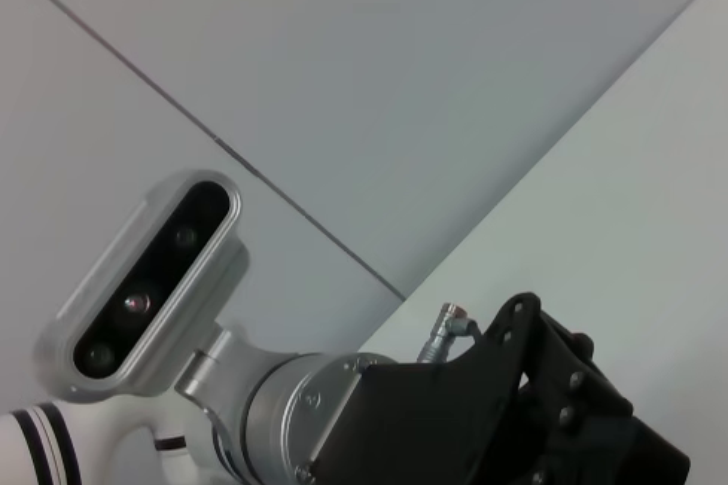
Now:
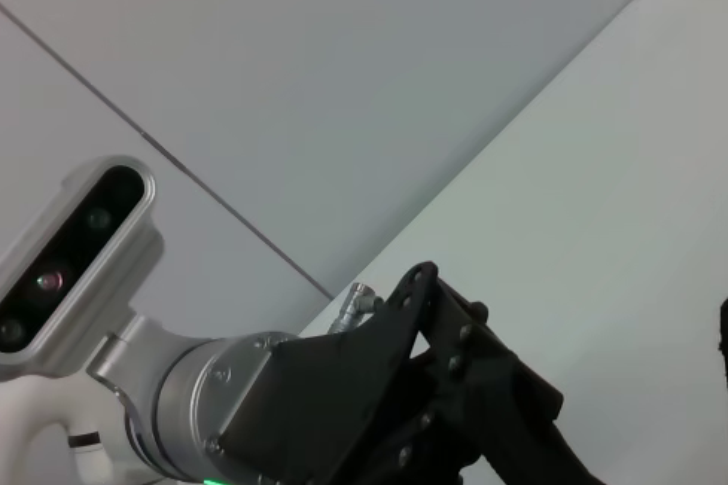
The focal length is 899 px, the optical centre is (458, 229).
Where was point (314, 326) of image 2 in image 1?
[391, 331]
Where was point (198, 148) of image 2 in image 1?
[270, 150]
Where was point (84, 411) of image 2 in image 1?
[170, 416]
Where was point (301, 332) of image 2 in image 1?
[377, 337]
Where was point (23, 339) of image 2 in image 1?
[112, 364]
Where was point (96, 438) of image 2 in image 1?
[181, 442]
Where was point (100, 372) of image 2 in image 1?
[188, 390]
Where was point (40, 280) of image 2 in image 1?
[128, 302]
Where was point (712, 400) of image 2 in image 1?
out of view
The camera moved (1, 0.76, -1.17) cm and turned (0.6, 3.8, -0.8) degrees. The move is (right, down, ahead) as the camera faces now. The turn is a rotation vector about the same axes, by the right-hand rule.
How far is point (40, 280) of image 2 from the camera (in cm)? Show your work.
In image 1: (128, 302)
Lens distortion: small
Without the rotation = (128, 302) rotated by (-0.6, -3.8, 0.8) degrees = (57, 308)
Parallax in y = 308 - 280 = 28 px
Pixels from centre = 308 - 229 = 79 px
Depth = (focal length · move down - pixels from centre · move ahead) / parallax = (899 · 0.76 - 79 · (-1.17)) / 28 = (683.24 - (-92.43)) / 28 = 775.67 / 28 = 27.7 cm
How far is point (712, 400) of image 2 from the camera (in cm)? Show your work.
In image 1: out of view, so can't triangulate
Estimated depth ≈ 46.1 cm
